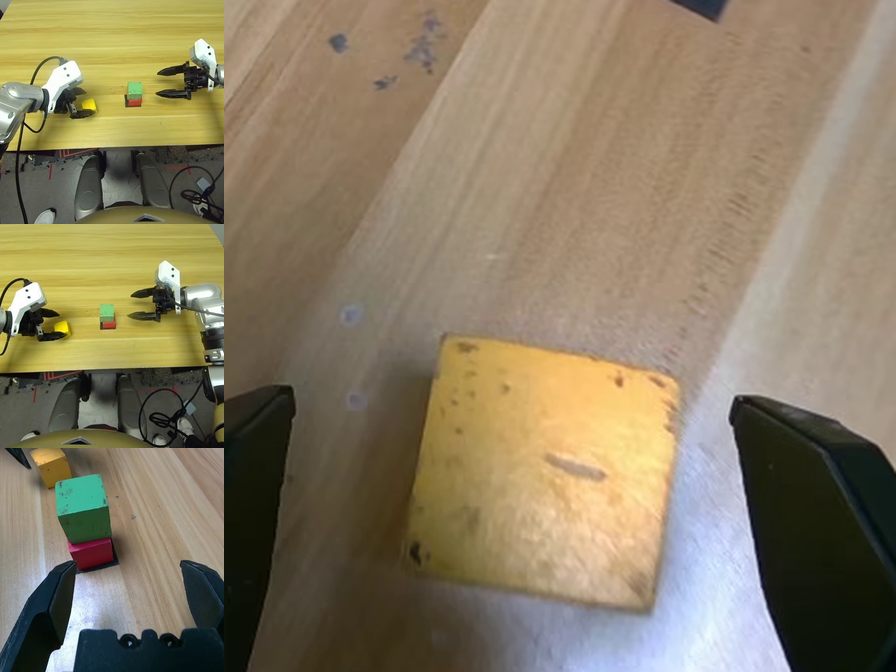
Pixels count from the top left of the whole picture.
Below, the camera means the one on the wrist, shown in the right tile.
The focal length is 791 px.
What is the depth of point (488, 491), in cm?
11.9
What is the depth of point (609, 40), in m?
0.18
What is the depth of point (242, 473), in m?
0.10
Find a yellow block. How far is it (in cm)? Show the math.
Position in the image: (546, 471)
Edge pixels: (420, 450), (669, 495)
Span in the image = sqrt((669 - 420)^2 + (495 - 450)^2) = 253 px
Real span ≈ 3.8 cm
Distance from the camera = focal length * real span / span in the image = 791 * 3.8 / 253 = 11.9 cm
